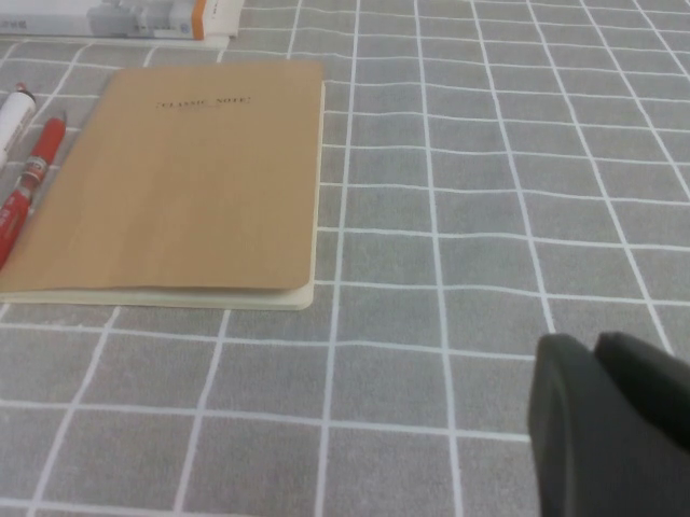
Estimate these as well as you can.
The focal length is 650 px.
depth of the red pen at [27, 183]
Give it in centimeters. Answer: 33.7 centimeters
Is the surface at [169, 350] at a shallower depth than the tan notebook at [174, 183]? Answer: Yes
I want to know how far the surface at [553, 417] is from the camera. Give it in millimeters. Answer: 106 millimeters
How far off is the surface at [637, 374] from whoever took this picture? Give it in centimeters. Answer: 9.7 centimeters
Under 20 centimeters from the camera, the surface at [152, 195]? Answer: No
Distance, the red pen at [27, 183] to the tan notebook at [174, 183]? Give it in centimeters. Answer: 7.5 centimeters
